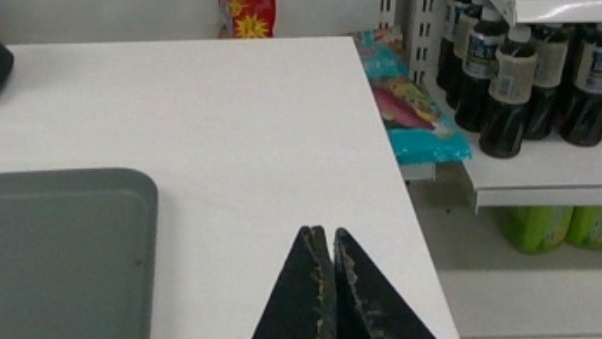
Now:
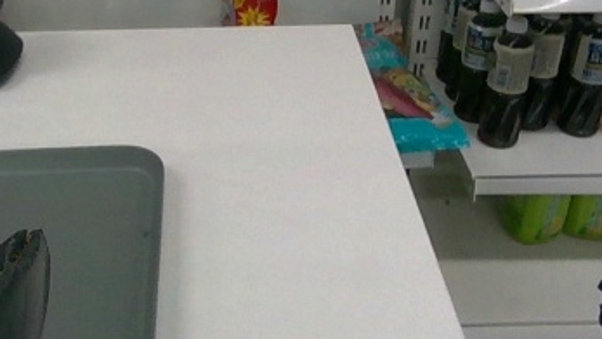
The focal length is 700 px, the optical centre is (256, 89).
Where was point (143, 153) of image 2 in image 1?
[136, 176]
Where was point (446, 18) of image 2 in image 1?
[447, 25]
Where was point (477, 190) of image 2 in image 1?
[480, 201]
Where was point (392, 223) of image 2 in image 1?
[395, 250]
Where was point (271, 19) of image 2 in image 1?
[269, 27]
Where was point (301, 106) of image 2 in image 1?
[299, 124]
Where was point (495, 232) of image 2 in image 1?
[497, 241]
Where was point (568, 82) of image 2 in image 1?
[571, 91]
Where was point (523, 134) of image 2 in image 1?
[525, 144]
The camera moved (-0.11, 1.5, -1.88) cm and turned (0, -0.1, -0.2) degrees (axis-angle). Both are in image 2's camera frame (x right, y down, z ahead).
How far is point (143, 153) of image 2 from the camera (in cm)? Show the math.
Match in image 1: (136, 176)
Lens distortion: small
With the camera's turn undone = (136, 176) rotated by (0, 0.1, 0.2) degrees = (137, 176)
Disparity in y = 176 - 153 = 23 px
Pixels from centre = 176 - 89 = 87 px
Depth = (focal length * move down - pixels from centre * move ahead) / disparity = (700 * 1.5 - 87 * (-1.88)) / 23 = (1050 - (-163.56)) / 23 = 1213.56 / 23 = 52.8 cm
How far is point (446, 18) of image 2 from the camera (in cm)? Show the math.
Match in image 1: (447, 25)
Lens distortion: small
With the camera's turn undone = (447, 25) rotated by (0, 0.1, 0.2) degrees = (449, 26)
Disparity in y = 26 - 18 = 8 px, too small to triangulate
Estimated depth ≈ 121.6 cm
